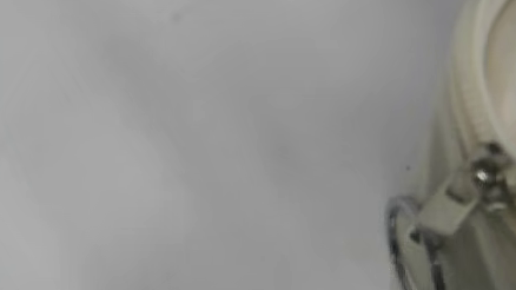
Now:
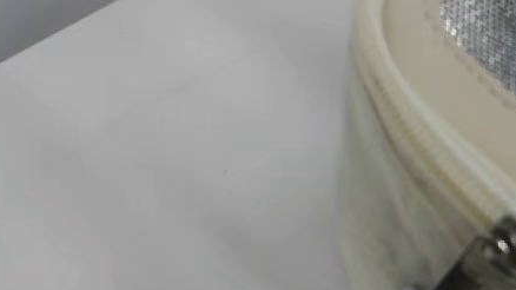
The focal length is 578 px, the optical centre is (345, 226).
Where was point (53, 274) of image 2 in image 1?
[86, 172]
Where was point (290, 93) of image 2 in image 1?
[343, 9]
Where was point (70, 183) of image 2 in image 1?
[107, 77]
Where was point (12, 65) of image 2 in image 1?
out of view
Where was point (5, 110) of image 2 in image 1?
out of view
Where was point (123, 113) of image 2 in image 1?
[165, 6]
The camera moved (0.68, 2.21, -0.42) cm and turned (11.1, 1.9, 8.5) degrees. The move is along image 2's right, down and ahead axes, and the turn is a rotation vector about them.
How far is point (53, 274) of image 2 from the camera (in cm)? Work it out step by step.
Match in image 1: (86, 172)
Lens distortion: small
Corrected for the turn = (86, 172) rotated by (-11.1, -1.9, -8.5) degrees = (64, 325)
Shift in y = 325 - 274 = 51 px
Pixels from centre = 325 - 226 = 99 px
Depth = (focal length × move down - pixels from centre × move ahead) / shift = (578 × 2.21 - 99 × (-0.42)) / 51 = (1277.38 - (-41.58)) / 51 = 1318.96 / 51 = 25.9 cm
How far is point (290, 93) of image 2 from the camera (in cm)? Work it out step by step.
Match in image 1: (343, 9)
Lens distortion: small
Corrected for the turn = (343, 9) rotated by (-11.1, -1.9, -8.5) degrees = (302, 133)
Shift in y = 133 - 93 = 40 px
Pixels from centre = 133 - 226 = -93 px
Depth = (focal length × move down - pixels from centre × move ahead) / shift = (578 × 2.21 - (-93) × (-0.42)) / 40 = (1277.38 - 39.06) / 40 = 1238.32 / 40 = 31.0 cm
